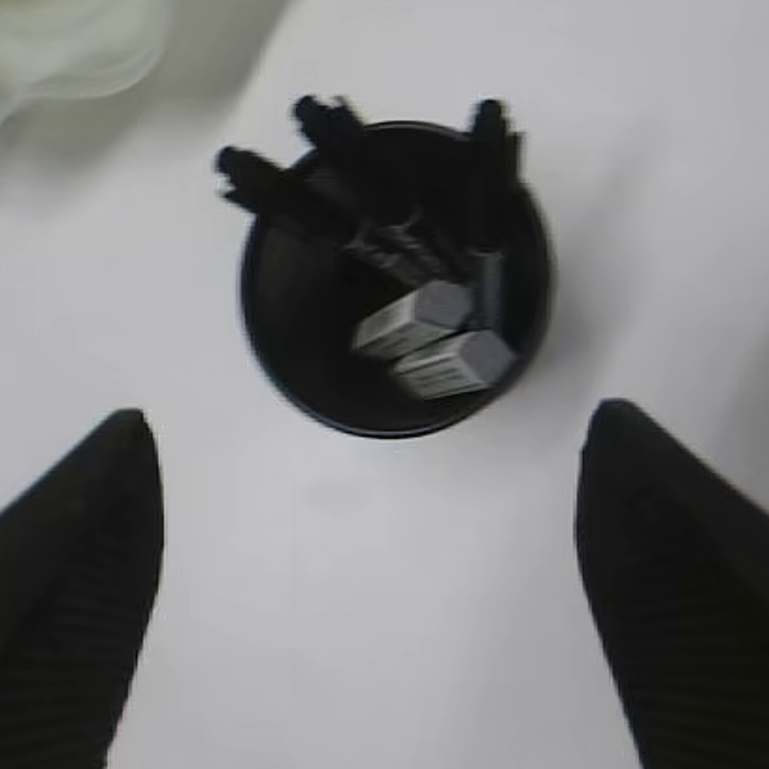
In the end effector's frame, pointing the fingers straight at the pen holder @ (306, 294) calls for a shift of 2 cm to the left and 5 cm down.
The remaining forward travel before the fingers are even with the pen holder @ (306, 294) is 15 cm.
